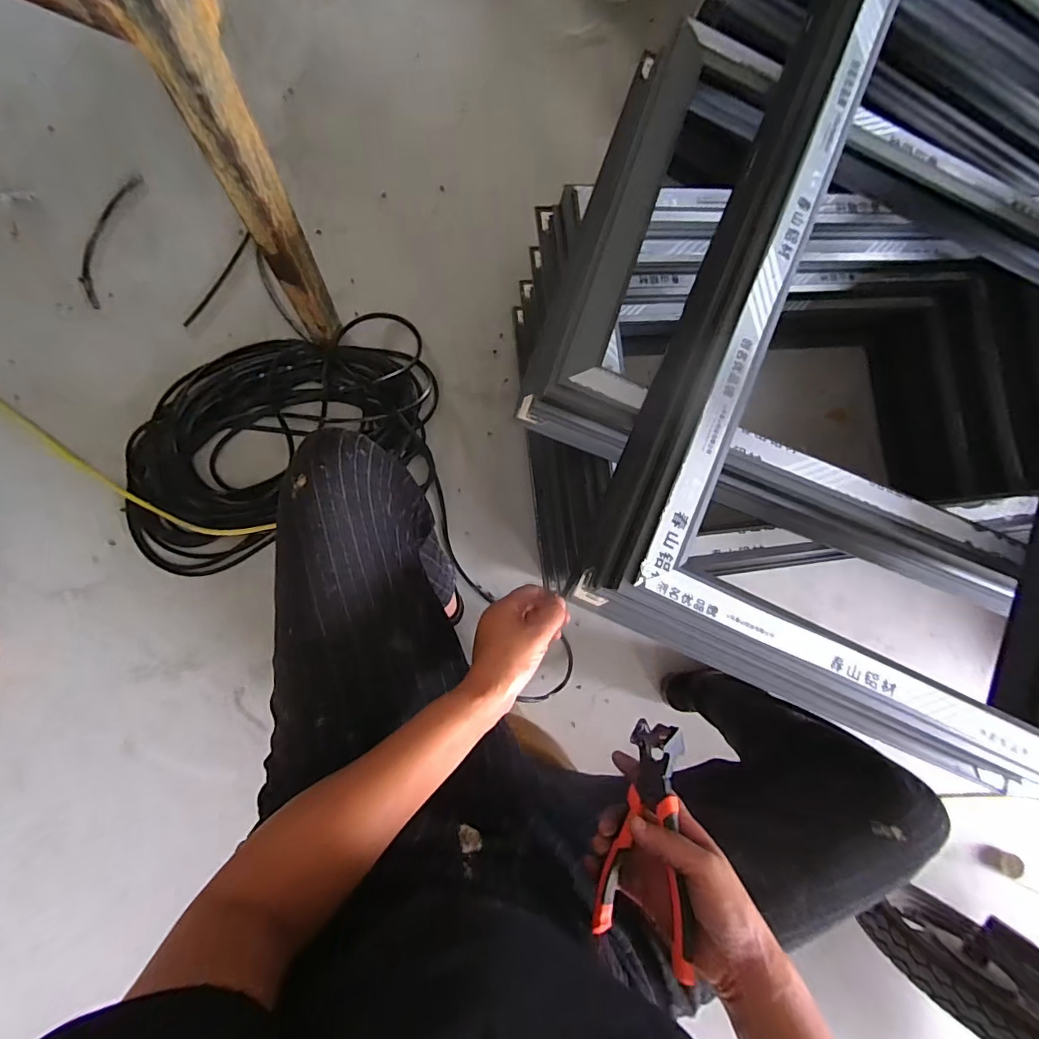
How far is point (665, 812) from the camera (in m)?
0.385
